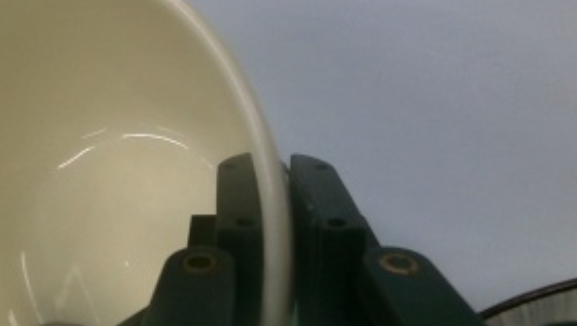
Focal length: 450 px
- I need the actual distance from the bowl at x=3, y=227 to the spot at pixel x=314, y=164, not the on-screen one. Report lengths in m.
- 0.110 metres.
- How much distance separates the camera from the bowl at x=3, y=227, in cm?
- 13.9 centimetres.
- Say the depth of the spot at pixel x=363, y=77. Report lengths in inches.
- 5.5 inches.
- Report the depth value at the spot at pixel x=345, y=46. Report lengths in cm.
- 14.4 centimetres.
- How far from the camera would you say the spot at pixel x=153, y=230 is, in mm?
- 124 millimetres.
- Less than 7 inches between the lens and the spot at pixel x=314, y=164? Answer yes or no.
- Yes.
